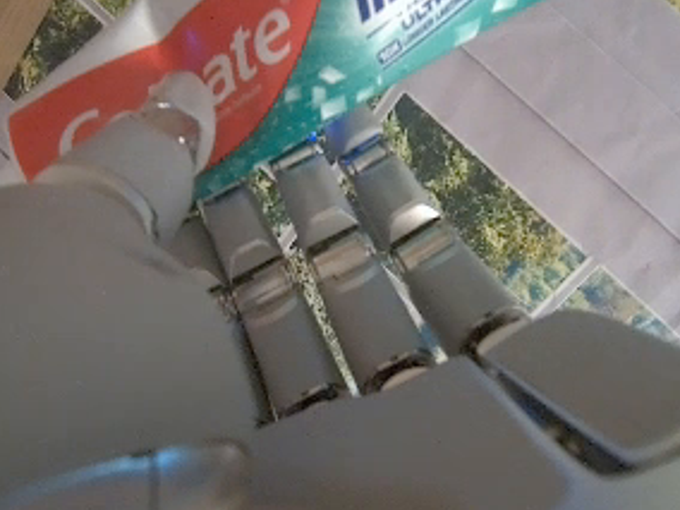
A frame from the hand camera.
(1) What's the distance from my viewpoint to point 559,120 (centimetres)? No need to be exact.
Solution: Approximately 42 cm
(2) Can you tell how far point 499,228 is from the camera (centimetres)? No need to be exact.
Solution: Approximately 44 cm
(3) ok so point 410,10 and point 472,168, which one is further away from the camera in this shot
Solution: Point 472,168
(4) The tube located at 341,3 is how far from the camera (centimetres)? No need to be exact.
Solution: Approximately 12 cm
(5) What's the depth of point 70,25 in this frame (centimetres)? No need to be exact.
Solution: Approximately 47 cm
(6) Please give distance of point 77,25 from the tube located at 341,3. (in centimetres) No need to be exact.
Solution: Approximately 45 cm
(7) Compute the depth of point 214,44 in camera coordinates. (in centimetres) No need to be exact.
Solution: Approximately 12 cm
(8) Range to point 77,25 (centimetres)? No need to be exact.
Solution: Approximately 47 cm
